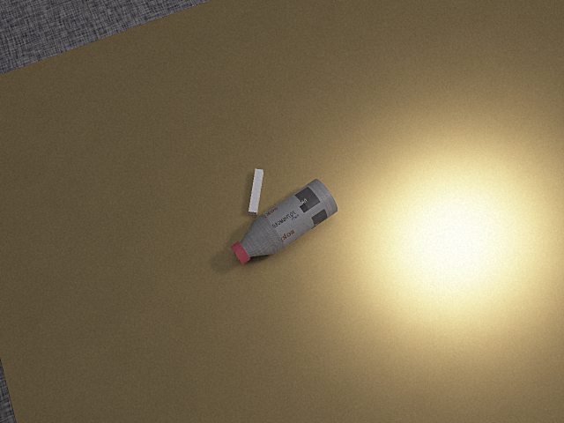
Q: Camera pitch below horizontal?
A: Around 74°
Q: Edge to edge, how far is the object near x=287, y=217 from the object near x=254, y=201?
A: Around 0.013 m
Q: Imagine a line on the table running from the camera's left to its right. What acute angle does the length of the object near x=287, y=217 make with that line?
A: Around 35°
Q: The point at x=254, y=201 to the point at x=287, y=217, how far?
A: Around 0.072 m
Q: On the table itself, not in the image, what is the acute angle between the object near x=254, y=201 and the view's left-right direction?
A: Around 82°
